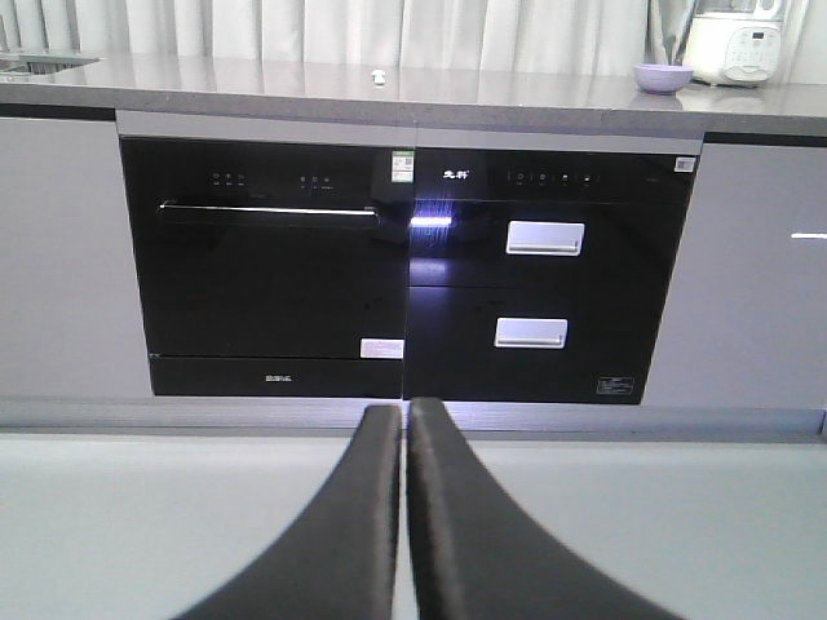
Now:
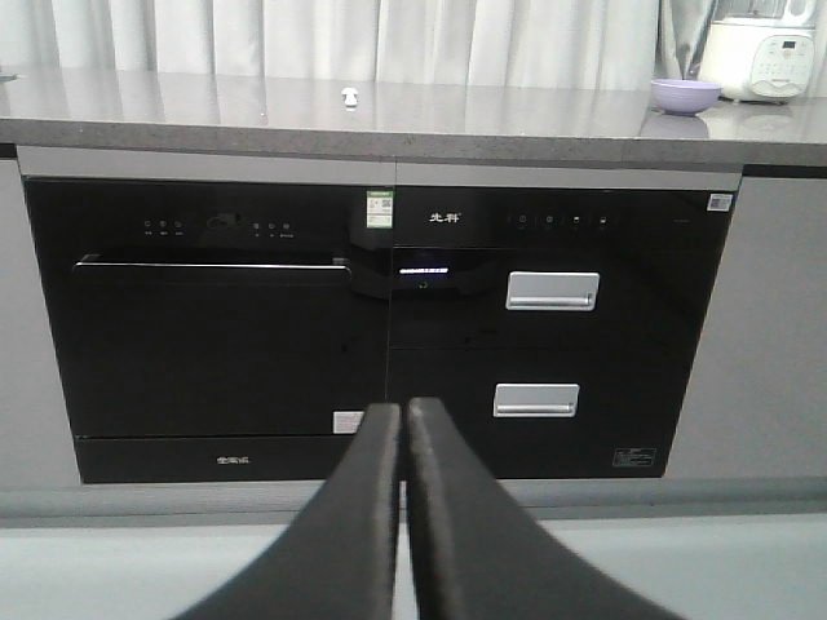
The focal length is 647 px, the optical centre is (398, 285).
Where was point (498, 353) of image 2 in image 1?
[499, 291]
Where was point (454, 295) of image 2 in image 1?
[463, 241]
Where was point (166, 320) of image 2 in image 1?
[227, 257]
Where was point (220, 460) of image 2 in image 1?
[267, 378]
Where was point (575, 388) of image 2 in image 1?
[564, 323]
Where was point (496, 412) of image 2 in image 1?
[498, 343]
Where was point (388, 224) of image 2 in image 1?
[409, 179]
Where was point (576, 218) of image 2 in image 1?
[565, 176]
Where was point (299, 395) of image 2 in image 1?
[333, 324]
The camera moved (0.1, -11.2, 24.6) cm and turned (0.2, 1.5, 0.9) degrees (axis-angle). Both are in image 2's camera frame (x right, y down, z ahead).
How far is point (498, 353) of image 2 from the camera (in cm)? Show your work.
Match in image 1: (499, 291)
Lens distortion: small
Without the rotation = (499, 291) rotated by (-0.2, -1.5, -0.9) degrees = (482, 292)
Disparity in y = 292 - 353 = -61 px
Pixels from centre = 292 - 285 = 7 px
Depth = (focal length * move down - pixels from centre * move ahead) / disparity = (647 * (-11.2) - 7 * 24.6) / (-61) = (-7246.4 - 172.2) / (-61) = -7418.6 / (-61) = 121.6 cm
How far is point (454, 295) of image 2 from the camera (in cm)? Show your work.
Match in image 1: (463, 241)
Lens distortion: small
Without the rotation = (463, 241) rotated by (-0.2, -1.5, -0.9) degrees = (445, 242)
Disparity in y = 242 - 295 = -53 px
Pixels from centre = 242 - 285 = -43 px
Depth = (focal length * move down - pixels from centre * move ahead) / disparity = (647 * (-11.2) - (-43) * 24.6) / (-53) = (-7246.4 - (-1057.8)) / (-53) = -6188.6 / (-53) = 116.8 cm
